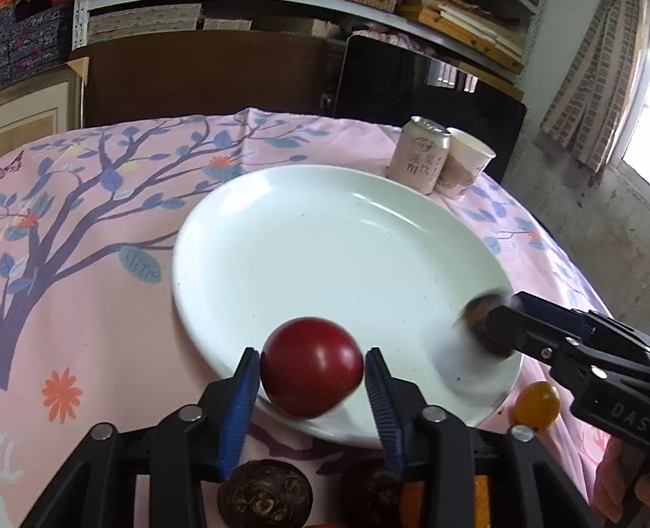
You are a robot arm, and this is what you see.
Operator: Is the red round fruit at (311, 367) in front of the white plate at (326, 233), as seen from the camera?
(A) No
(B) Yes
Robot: (B) Yes
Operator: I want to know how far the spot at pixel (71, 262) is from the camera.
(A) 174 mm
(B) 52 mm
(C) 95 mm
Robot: (A) 174 mm
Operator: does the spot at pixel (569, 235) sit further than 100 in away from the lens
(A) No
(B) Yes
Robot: (A) No
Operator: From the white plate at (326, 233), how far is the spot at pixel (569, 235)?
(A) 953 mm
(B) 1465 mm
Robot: (B) 1465 mm
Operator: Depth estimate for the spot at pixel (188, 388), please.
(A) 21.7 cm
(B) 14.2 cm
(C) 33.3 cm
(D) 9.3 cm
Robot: (B) 14.2 cm
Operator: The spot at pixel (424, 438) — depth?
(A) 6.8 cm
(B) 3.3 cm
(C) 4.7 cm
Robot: (A) 6.8 cm
